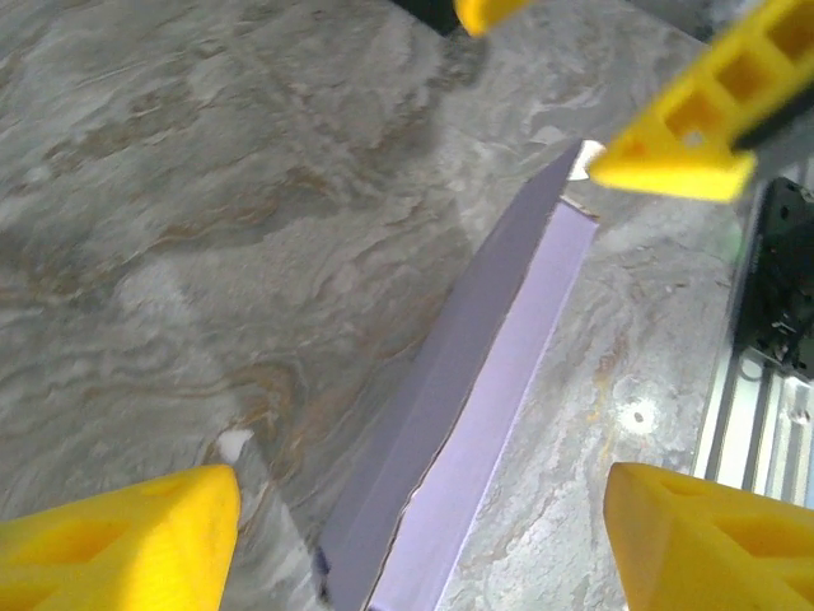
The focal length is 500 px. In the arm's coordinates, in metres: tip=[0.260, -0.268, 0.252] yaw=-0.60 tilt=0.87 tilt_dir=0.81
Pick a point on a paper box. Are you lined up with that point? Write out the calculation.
Paper box: pixel (402, 516)
Spot straight below the gripper: (379, 506)
Error right in the picture ≈ 0.006 m
Error up in the picture ≈ -0.003 m
Picture right, in the arm's axes = (cos(yaw), sin(yaw)) = (cos(-0.60), sin(-0.60)) = (0.825, -0.565)
Picture up, in the arm's axes = (-sin(yaw), cos(yaw)) = (0.565, 0.825)
Move = error right × picture right + error up × picture up = 0.006 × (0.825, -0.565) + (-0.003) × (0.565, 0.825) = (0.003, -0.006) m
Target = tip + move = (0.260, -0.268) + (0.003, -0.006) = (0.263, -0.274) m
Distance to move = √(0.003² + (-0.006)²) = 0.007 m
Lined up (within 0.02 m)? 0.007 < 0.02, so yes
